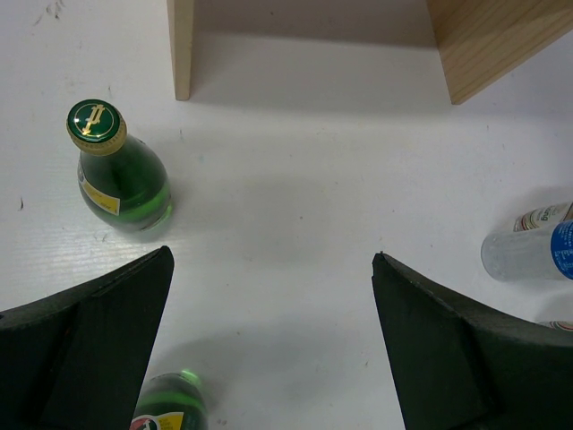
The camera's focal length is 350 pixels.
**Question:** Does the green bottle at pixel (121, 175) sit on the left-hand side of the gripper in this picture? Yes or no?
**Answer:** Yes

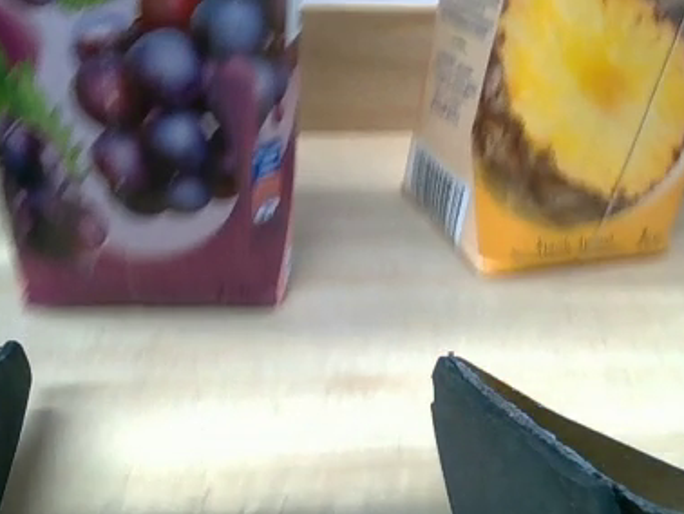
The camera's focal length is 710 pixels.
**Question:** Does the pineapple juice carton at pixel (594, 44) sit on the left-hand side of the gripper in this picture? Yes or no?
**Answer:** No

